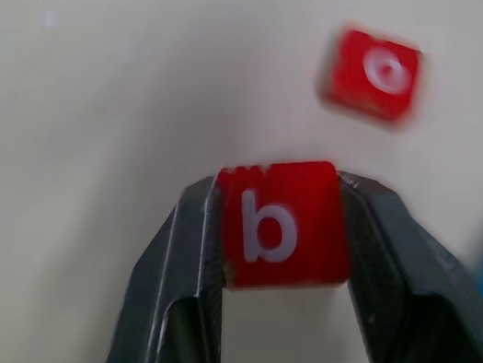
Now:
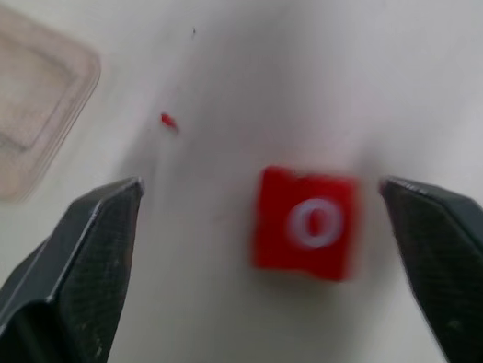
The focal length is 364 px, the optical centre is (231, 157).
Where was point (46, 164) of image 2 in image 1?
out of view
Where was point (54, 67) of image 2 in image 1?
out of view
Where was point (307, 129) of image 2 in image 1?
out of view
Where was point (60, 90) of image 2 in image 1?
out of view
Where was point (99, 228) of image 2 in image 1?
on the gripper
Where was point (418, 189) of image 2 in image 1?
on the gripper
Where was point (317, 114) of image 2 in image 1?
out of view
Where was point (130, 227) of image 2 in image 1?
on the gripper
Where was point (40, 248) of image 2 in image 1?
on the gripper
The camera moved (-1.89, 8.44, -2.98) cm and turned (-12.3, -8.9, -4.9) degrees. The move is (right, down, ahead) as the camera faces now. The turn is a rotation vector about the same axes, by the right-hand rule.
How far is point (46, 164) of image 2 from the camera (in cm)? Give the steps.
Match in image 1: out of view, so can't triangulate
Estimated depth ≈ 14.0 cm
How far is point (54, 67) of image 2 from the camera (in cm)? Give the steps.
Match in image 1: out of view, so can't triangulate
Estimated depth ≈ 14.6 cm
